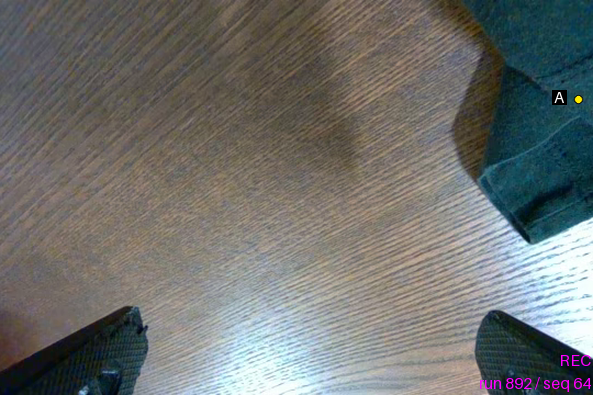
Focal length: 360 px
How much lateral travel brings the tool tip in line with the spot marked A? right 7.3 cm
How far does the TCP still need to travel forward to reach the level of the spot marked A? 2.8 cm
